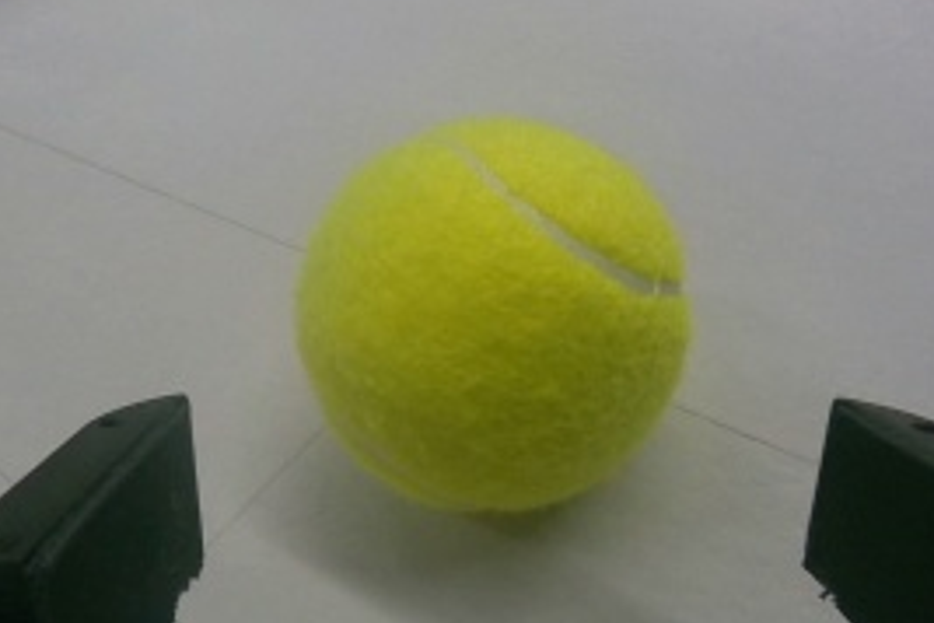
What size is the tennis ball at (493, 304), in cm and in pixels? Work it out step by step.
Physical size ≈ 6.0 cm
Endpoints: (493, 120), (493, 509)
Apparent size = 509 - 120 = 389 px
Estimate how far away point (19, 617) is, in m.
0.06
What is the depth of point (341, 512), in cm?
15.2
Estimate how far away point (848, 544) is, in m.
0.09
